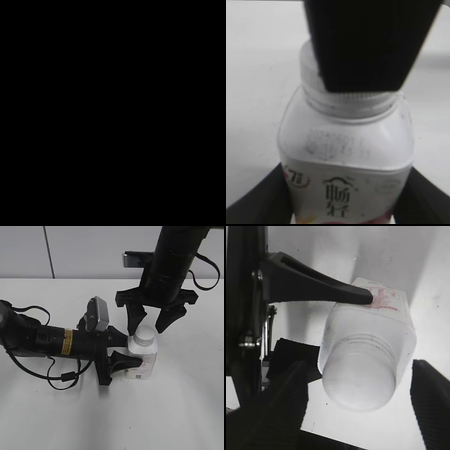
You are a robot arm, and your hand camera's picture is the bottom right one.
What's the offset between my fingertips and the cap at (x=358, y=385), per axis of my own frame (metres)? 0.001 left, then 0.002 down, then 0.003 back
